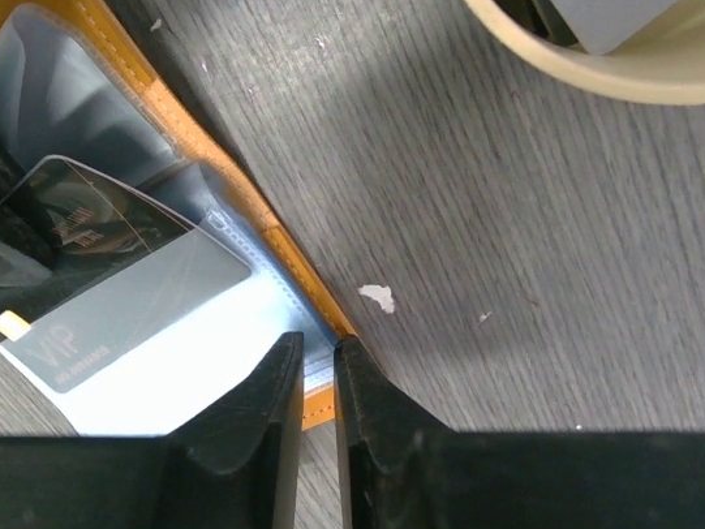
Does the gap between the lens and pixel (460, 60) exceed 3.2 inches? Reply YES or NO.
YES.
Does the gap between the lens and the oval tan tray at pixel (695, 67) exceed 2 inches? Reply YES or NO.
YES.
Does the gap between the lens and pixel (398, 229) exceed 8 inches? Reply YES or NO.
NO.
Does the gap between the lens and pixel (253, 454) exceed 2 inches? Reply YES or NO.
YES.
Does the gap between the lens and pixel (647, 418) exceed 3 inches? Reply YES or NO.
YES.
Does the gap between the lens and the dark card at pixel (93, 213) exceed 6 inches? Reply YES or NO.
NO.
